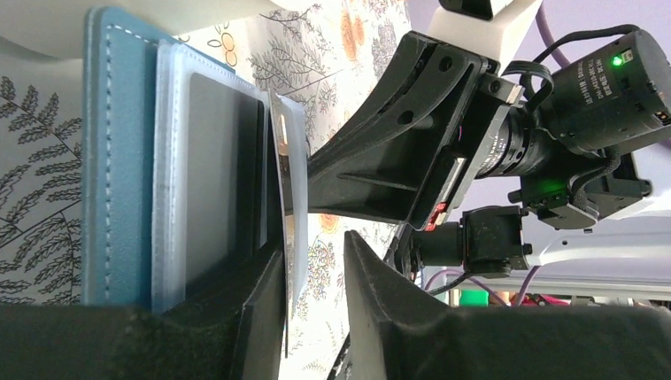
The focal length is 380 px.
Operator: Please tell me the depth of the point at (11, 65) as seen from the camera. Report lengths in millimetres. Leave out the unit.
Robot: 99
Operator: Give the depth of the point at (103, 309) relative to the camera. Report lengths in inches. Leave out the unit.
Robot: 1.3
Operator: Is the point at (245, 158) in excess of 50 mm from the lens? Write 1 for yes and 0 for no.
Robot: 1
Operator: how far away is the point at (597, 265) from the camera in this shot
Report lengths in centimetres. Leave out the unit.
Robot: 78.0
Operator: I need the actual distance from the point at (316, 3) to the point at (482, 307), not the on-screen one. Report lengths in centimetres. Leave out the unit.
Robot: 30.4
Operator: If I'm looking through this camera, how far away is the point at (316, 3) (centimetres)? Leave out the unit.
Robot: 29.4
